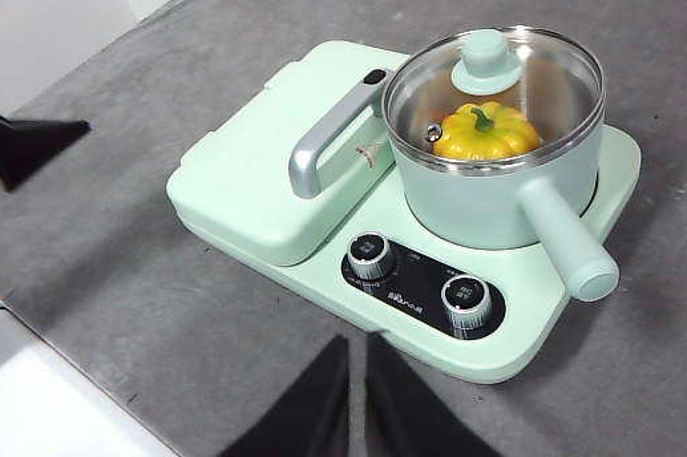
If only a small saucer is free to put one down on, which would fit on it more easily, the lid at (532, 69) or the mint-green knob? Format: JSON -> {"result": "the mint-green knob"}
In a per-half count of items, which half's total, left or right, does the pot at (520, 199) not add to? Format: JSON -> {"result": "left"}
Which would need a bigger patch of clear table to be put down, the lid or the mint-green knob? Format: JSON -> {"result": "the lid"}
